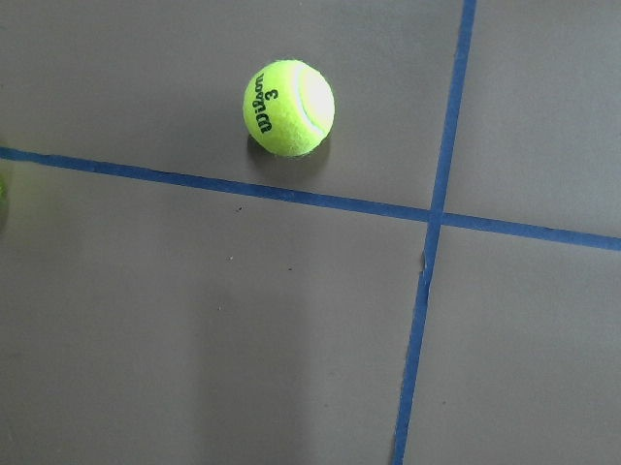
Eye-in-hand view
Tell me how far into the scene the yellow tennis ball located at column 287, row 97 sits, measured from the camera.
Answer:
11.9 in.
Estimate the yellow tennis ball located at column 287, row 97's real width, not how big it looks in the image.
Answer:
2.5 in.
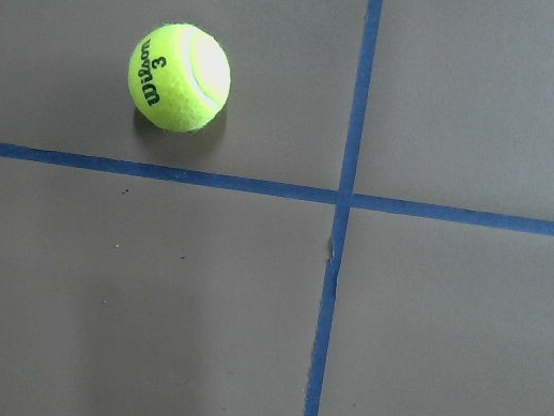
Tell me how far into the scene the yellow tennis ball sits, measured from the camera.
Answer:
11.7 in.
